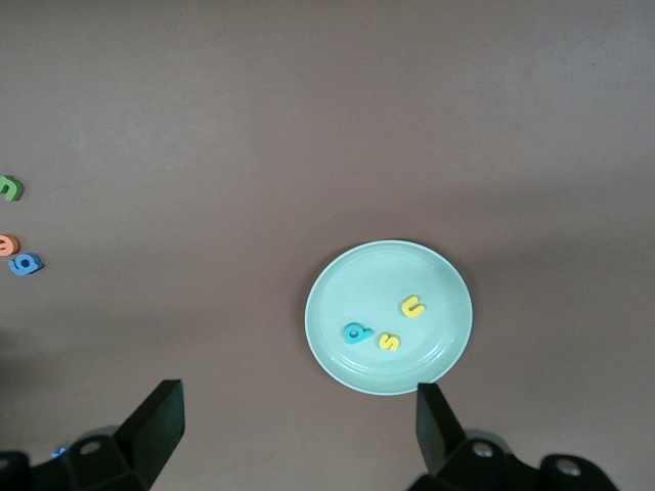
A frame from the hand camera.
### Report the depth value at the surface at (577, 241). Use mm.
464

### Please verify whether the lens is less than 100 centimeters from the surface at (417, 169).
Yes.

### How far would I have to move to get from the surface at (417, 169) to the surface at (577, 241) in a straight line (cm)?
21.1

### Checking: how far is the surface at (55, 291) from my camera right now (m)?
0.494

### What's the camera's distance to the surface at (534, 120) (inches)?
17.0

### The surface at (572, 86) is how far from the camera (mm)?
424

